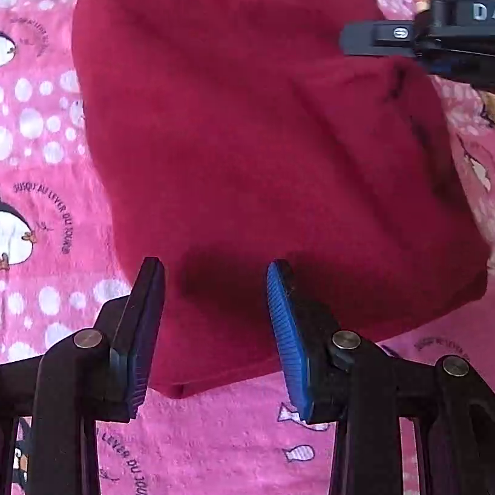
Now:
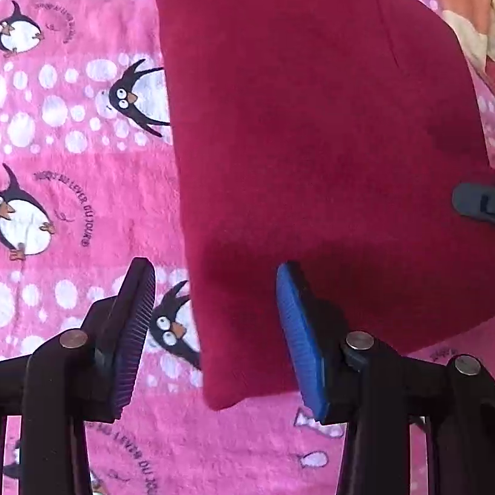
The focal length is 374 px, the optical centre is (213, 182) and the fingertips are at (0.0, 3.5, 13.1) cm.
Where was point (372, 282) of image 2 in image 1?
[345, 275]
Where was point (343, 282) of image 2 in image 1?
[322, 277]
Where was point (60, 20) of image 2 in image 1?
[34, 34]
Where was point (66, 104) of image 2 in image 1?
[42, 116]
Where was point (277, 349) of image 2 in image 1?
[254, 345]
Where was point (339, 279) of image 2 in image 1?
[318, 275]
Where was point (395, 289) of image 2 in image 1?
[369, 282]
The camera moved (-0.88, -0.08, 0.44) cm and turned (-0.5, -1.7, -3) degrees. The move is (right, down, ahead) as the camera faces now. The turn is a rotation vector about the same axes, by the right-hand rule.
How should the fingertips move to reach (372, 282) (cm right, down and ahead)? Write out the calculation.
Match in image 1: (345, 275)
Lens distortion: too large to triangulate
Depth by eye ≈ 15.5 cm
Right of the camera ≈ 7.2 cm
Down from the camera ≈ 4.6 cm
From the fingertips = (right, down, depth) − fingertips = (7.2, 4.6, 15.5) − (0.0, 3.5, 13.1) = (7.2, 1.1, 2.4) cm
Between the fingers? no
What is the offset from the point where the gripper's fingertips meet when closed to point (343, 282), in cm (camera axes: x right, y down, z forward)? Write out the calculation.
Match in image 1: (322, 277)
Lens distortion: too large to triangulate
Depth by eye ≈ 15.4 cm
Right of the camera ≈ 5.7 cm
Down from the camera ≈ 4.4 cm
From the fingertips = (right, down, depth) − fingertips = (5.7, 4.4, 15.4) − (0.0, 3.5, 13.1) = (5.7, 0.9, 2.3) cm
Between the fingers? no
